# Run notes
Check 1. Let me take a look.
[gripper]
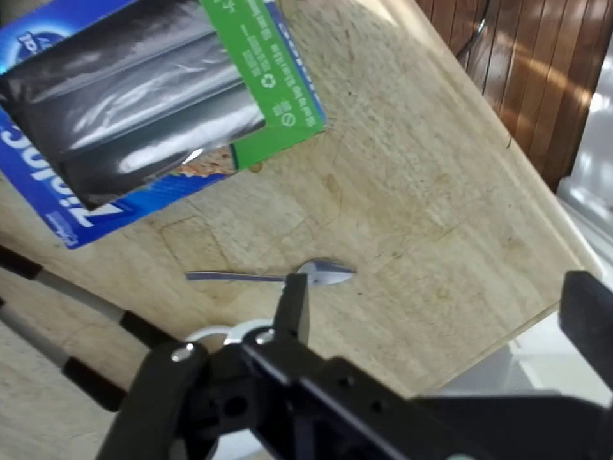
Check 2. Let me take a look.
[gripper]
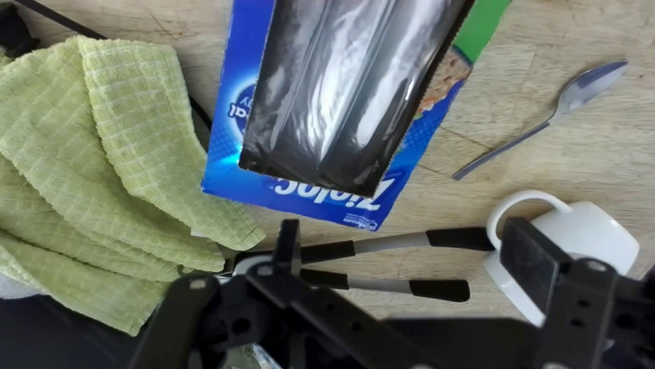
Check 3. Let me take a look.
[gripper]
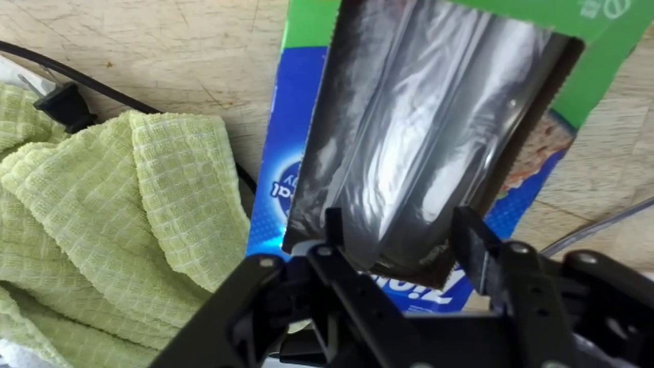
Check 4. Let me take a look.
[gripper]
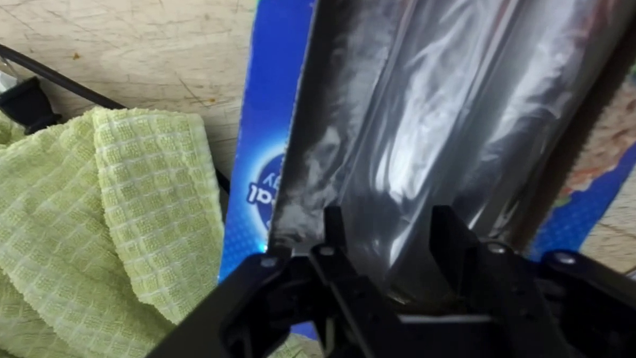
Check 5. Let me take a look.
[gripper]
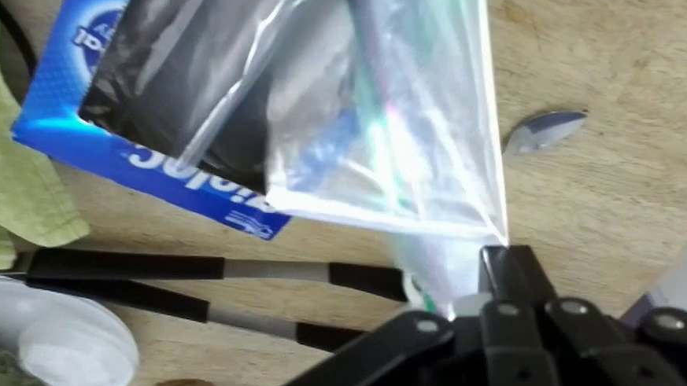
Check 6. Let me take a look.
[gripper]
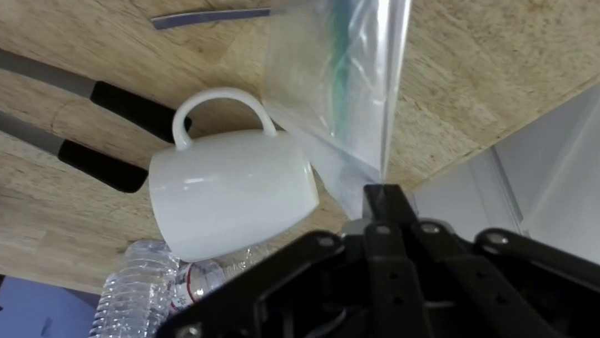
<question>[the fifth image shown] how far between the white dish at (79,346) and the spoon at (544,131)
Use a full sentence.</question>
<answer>A straight line from the white dish at (79,346) to the spoon at (544,131) would be 37 cm long.</answer>
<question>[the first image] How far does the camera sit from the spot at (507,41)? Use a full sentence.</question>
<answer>The photo places the spot at (507,41) at a depth of 113 cm.</answer>
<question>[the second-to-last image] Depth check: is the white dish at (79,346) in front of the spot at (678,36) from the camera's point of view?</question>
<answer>No.</answer>
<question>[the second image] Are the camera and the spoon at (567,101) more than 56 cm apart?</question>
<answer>No.</answer>
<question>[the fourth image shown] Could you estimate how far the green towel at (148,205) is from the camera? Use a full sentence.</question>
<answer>The estimated depth of the green towel at (148,205) from the camera is 21 cm.</answer>
